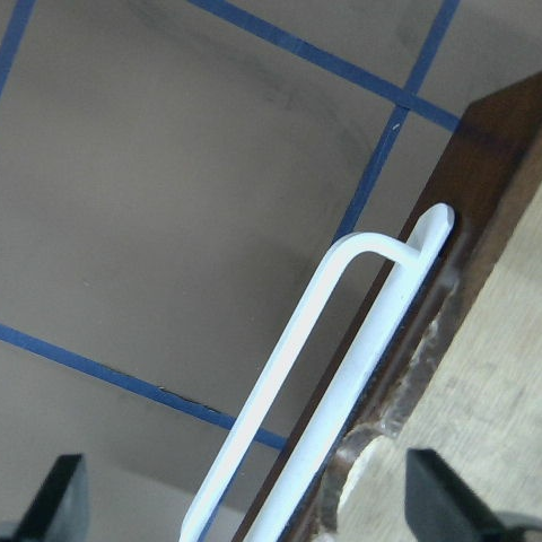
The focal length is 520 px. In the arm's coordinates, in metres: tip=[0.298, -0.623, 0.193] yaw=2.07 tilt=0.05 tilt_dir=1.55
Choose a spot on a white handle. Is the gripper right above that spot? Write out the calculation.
White handle: pixel (416, 254)
Where the gripper would land: (209, 323)
Gap right in the image ≈ 0.074 m
Gap up in the image ≈ 0.058 m
Image right, in the arm's axes = (cos(yaw), sin(yaw)) = (cos(2.07), sin(2.07)) = (-0.479, 0.878)
Image up, in the arm's axes = (-sin(yaw), cos(yaw)) = (-0.878, -0.479)
Move = gap right * image right + gap up * image up = 0.074 * (-0.479, 0.878) + 0.058 * (-0.878, -0.479) = (-0.086, 0.037) m
Goal = tip + move = (0.298, -0.623) + (-0.086, 0.037) = (0.212, -0.586) m
Length of the move = sqrt((-0.086)^2 + 0.037^2) = 0.094 m
Lined up (within 0.02 m)? 0.094 >= 0.02, so no
